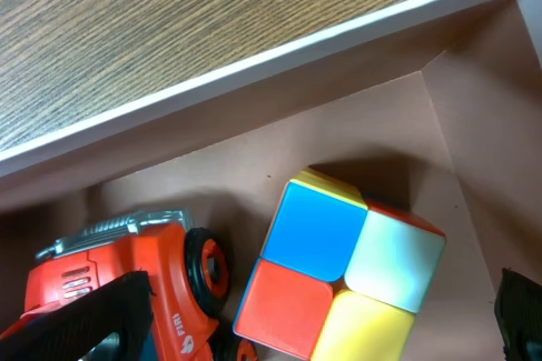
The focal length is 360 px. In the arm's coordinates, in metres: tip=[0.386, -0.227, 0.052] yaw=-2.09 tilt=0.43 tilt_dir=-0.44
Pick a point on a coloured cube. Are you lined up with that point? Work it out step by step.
Coloured cube: at (393, 266)
Going straight down, the gripper lands at: (323, 276)
Offset right in the image ≈ 0.020 m
Offset up in the image ≈ 0.003 m
Image right, in the arm's axes = (cos(yaw), sin(yaw)) = (cos(-2.09), sin(-2.09)) = (-0.496, -0.868)
Image up, in the arm's axes = (-sin(yaw), cos(yaw)) = (0.868, -0.496)
Move = offset right × image right + offset up × image up = 0.020 × (-0.496, -0.868) + 0.003 × (0.868, -0.496) = (-0.007, -0.019) m
Target = tip + move = (0.386, -0.227) + (-0.007, -0.019) = (0.379, -0.246) m
Length of the move = √((-0.007)² + (-0.019)²) = 0.02025 m
Lined up (within 0.02 m)? 0.02025 ≥ 0.02, so no
